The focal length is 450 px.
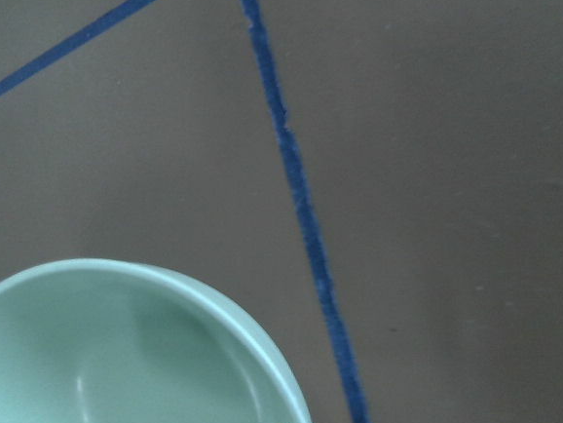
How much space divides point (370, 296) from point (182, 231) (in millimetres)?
113

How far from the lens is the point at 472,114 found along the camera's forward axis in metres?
0.192

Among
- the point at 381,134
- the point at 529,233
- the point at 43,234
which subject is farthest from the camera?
the point at 43,234

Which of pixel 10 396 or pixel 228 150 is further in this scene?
pixel 228 150

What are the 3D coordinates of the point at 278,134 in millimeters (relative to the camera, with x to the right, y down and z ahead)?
(-2, -40, 232)

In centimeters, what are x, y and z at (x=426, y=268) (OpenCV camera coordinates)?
(6.5, 2.6, 20.3)

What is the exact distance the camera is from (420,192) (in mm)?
203

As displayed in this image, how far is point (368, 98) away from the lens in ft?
0.691

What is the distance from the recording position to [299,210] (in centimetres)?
22.8

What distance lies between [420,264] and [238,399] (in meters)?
0.104

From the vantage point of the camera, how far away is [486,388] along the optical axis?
0.195 m

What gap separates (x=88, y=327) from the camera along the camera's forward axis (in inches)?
7.92

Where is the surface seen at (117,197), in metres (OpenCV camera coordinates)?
(-0.103, -0.009, 0.281)

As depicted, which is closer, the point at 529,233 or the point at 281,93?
the point at 529,233

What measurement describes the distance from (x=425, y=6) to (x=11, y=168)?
29.6 centimetres

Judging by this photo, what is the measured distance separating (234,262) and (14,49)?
9.11 inches

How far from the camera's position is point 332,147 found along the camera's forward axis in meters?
0.219

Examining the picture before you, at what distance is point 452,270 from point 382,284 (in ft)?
0.104

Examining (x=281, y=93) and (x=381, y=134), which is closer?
(x=381, y=134)

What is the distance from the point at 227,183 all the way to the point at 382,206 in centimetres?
8.5

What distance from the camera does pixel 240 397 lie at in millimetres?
208

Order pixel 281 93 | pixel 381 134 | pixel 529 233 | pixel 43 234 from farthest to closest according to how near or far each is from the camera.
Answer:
pixel 43 234 → pixel 281 93 → pixel 381 134 → pixel 529 233

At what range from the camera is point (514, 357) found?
0.621 ft
